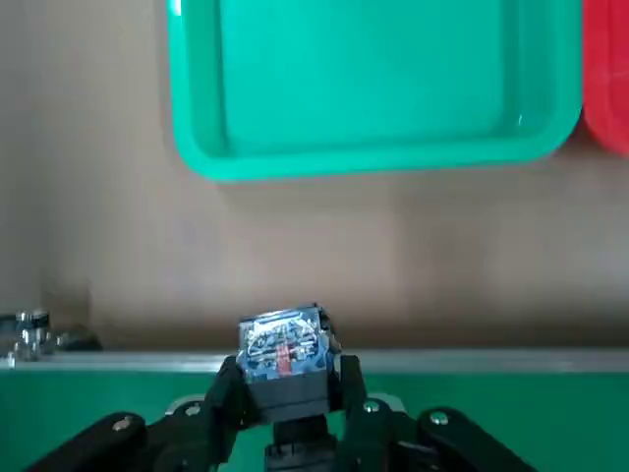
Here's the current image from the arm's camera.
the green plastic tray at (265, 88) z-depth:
285 mm.
